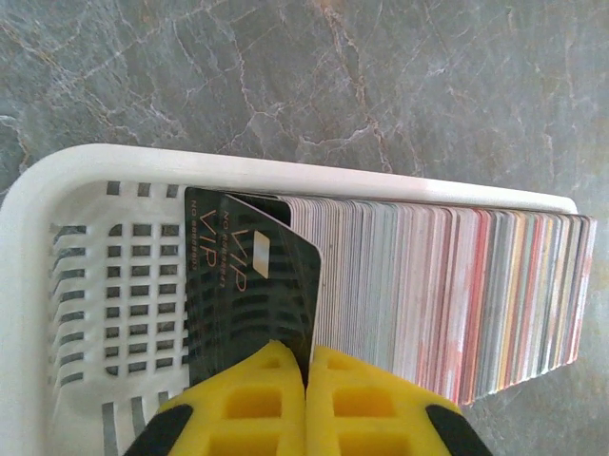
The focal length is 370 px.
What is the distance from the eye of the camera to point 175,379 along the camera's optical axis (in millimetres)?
132

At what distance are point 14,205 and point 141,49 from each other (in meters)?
0.071

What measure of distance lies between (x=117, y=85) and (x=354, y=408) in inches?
4.74

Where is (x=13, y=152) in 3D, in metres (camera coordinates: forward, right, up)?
(0.111, -0.089, 0.022)

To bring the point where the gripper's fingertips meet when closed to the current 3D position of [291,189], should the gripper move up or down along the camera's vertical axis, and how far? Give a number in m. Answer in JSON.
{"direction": "up", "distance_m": 0.046}

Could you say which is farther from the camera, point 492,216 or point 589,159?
point 589,159

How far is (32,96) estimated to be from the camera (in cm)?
11.1

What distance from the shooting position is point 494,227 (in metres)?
0.147

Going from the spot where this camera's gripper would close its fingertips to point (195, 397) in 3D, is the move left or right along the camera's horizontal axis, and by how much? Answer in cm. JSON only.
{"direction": "left", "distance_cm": 2.1}

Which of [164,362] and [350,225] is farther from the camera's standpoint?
[164,362]

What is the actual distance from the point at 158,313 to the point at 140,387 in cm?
2.7

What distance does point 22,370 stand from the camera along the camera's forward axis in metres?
0.087

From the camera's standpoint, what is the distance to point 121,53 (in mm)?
122

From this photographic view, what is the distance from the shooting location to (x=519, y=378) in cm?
17.7

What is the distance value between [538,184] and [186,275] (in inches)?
10.19

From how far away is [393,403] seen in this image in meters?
0.066

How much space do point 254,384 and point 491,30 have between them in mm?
238

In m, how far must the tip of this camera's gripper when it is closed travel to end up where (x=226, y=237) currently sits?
0.040

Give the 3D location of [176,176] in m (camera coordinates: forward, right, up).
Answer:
(0.098, -0.035, 0.013)

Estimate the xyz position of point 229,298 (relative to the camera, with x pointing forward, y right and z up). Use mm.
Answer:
(104, -22, -21)

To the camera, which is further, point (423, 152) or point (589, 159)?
point (589, 159)

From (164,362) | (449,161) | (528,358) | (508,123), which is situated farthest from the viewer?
(508,123)

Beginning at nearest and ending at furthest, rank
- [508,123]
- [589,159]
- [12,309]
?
[12,309], [508,123], [589,159]

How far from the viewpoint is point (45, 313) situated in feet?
0.293

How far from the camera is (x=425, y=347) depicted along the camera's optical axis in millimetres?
136

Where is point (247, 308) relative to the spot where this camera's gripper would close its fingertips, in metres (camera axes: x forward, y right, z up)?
(0.004, -0.016, 0.013)

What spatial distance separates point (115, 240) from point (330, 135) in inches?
3.96
